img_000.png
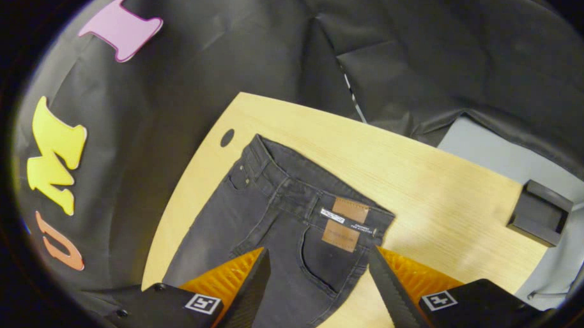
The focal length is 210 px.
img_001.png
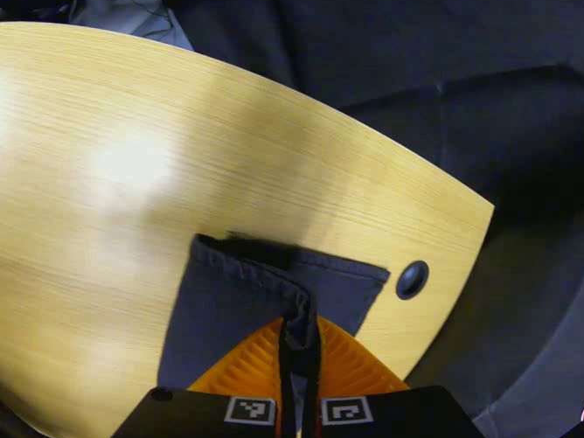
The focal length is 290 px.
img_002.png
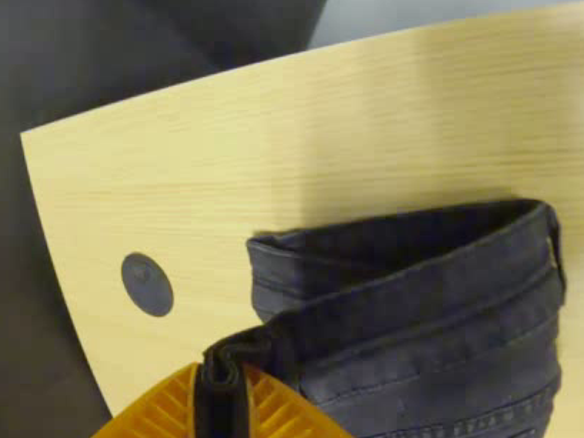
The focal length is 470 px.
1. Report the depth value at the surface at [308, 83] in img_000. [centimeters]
around 66.8cm
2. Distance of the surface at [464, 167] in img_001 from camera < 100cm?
yes
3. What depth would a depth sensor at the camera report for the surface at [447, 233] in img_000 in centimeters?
around 14.4cm
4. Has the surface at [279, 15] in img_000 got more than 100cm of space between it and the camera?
no
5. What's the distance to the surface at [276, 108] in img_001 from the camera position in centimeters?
around 19.6cm
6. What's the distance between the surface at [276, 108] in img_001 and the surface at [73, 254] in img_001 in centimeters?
around 20.6cm
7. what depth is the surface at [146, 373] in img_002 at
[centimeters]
around 36.8cm
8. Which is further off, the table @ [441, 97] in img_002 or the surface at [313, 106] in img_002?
the surface at [313, 106] in img_002
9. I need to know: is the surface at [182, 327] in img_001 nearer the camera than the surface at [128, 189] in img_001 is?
no
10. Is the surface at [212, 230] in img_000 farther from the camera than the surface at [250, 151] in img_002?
yes
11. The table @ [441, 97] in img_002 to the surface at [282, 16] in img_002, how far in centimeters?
around 72.9cm
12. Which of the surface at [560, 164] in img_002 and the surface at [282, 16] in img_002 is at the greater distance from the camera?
the surface at [282, 16] in img_002
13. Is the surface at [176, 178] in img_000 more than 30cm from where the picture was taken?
yes
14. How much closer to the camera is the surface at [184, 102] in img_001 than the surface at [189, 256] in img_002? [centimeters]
11.7cm
